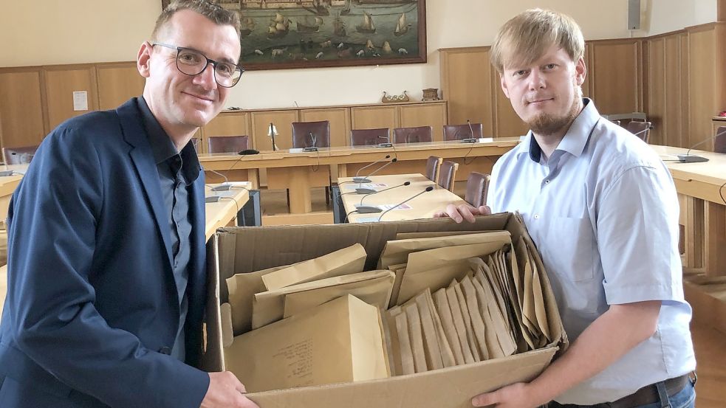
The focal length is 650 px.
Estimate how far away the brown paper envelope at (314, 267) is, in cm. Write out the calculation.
Endpoints: (265, 287), (366, 254)
True size ~ 20.4 cm
Size in the image = sqrt((366 - 265)**2 + (287 - 254)**2) = 106 px
Depth = focal length * true size / size in the image = 650 * 20.4 / 106 = 125.1 cm
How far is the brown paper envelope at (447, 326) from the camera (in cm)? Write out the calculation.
Endpoints: (438, 290), (461, 364)
True size ~ 14.1 cm
Size in the image = sqrt((461 - 438)**2 + (364 - 290)**2) = 77 px
Depth = focal length * true size / size in the image = 650 * 14.1 / 77 = 119.0 cm
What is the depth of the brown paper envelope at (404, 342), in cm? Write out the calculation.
Endpoints: (401, 312), (408, 374)
True size ~ 11.2 cm
Size in the image = sqrt((408 - 401)**2 + (374 - 312)**2) = 62 px
Depth = focal length * true size / size in the image = 650 * 11.2 / 62 = 117.4 cm
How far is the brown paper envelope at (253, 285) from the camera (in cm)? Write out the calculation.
Endpoints: (239, 273), (239, 334)
True size ~ 11.6 cm
Size in the image = 334 - 273 = 61 px
Depth = focal length * true size / size in the image = 650 * 11.6 / 61 = 123.6 cm
